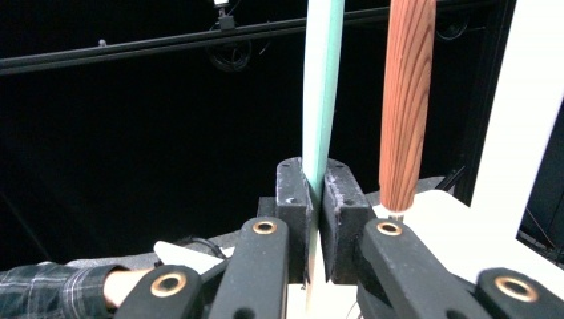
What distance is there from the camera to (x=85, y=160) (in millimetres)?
1037

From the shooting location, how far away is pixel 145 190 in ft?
3.752

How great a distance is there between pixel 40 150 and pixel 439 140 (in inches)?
64.84

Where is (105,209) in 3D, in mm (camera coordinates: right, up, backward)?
(-698, -199, -1141)

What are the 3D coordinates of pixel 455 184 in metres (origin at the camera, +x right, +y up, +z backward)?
(0.868, -0.123, -1.435)

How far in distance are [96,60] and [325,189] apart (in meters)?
0.950

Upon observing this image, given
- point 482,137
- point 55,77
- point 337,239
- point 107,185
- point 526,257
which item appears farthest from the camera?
point 482,137

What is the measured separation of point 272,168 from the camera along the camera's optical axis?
1.226 meters

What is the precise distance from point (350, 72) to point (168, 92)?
68.3 centimetres

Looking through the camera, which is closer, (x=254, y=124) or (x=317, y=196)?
(x=317, y=196)

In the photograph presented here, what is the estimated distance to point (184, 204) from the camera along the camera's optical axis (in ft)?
3.965

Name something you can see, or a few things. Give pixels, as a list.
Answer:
- handle (321, 105)

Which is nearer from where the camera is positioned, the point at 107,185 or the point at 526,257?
the point at 526,257

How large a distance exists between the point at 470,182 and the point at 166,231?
1.403 m

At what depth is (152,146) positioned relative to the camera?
1.068 meters

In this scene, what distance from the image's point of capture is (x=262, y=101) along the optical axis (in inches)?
42.92

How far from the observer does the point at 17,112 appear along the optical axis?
92.3 centimetres

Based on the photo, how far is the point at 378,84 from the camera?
3.890ft
